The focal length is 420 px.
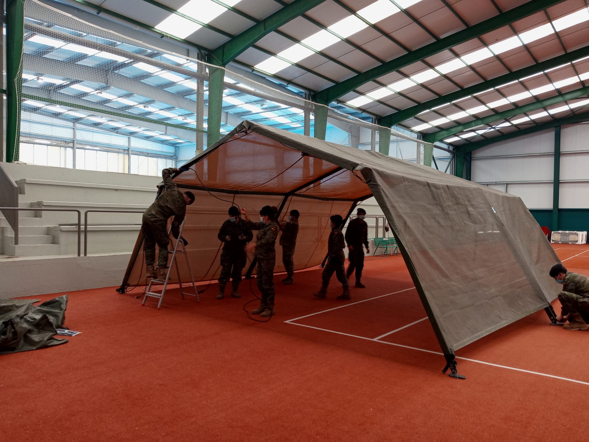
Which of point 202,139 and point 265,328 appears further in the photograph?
point 202,139

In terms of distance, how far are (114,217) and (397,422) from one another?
32.1ft

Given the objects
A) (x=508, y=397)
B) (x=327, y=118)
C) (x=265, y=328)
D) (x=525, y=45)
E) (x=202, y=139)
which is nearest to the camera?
(x=508, y=397)

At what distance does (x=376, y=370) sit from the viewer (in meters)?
4.63

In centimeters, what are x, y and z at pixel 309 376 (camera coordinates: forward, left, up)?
(437, -15, -161)

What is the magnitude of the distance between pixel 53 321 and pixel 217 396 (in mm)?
3172

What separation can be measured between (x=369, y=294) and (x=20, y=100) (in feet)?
29.0

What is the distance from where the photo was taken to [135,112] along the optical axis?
10992mm

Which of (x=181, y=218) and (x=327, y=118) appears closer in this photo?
(x=181, y=218)

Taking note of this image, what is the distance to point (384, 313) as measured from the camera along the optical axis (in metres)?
7.50

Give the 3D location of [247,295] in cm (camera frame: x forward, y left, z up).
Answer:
(885, 98, -156)

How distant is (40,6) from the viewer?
30.0ft

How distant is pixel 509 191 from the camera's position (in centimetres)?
3394

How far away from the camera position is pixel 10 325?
506cm

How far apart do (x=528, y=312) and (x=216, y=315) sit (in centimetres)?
499

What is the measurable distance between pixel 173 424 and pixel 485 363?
355 cm

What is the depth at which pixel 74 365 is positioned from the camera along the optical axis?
4.57m

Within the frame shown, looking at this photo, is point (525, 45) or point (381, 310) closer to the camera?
point (381, 310)

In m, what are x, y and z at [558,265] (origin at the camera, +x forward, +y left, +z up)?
(6.62, -4.14, -0.70)

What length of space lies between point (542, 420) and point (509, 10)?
54.5 ft

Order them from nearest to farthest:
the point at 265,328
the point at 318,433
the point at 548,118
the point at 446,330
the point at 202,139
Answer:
the point at 318,433 < the point at 446,330 < the point at 265,328 < the point at 202,139 < the point at 548,118

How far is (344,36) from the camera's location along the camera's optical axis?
15.9m

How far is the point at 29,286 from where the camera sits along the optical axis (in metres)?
8.06
